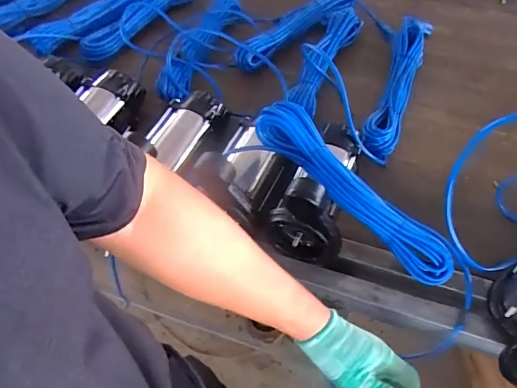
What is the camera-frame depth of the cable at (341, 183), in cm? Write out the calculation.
Edge pixels: (263, 110), (451, 275)
True span across the line of sight ≈ 38.0 cm
Span in pixels = √((451 − 263)² + (275 − 110)²) = 250 px
Focal length ≈ 430 px
Distance from the camera = focal length × true span ÷ span in pixels = 430 × 38.0 ÷ 250 = 65.4 cm
